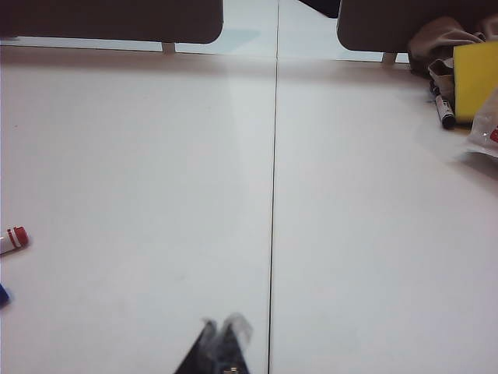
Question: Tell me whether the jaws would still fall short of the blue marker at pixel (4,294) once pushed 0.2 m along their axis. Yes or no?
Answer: no

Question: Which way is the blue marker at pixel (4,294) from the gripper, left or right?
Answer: left

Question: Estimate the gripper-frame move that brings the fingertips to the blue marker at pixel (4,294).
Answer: left by 0.155 m, then down by 0.098 m, then forward by 0.093 m

